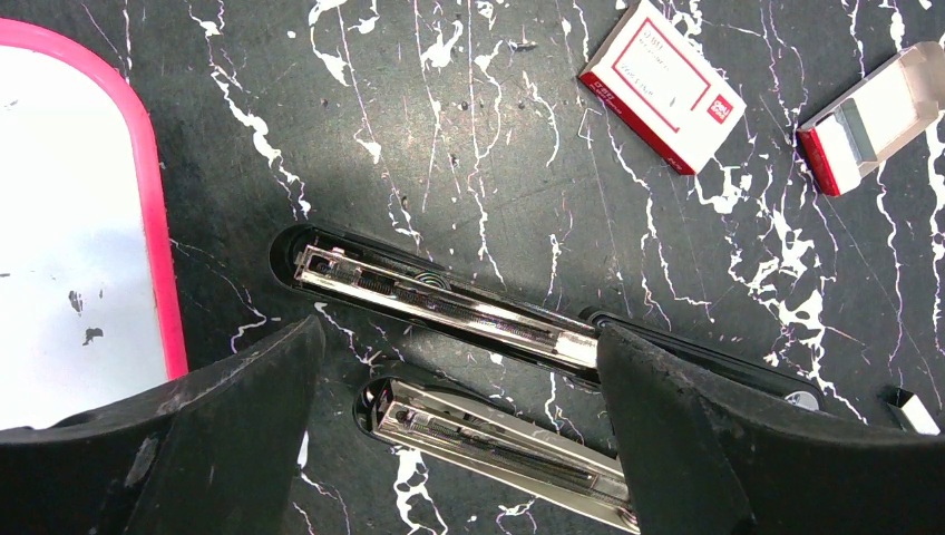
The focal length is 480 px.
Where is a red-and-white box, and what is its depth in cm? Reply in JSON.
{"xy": [648, 73], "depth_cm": 20.1}
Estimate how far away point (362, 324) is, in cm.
20.4
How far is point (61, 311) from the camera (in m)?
0.123
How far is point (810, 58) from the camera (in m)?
0.229
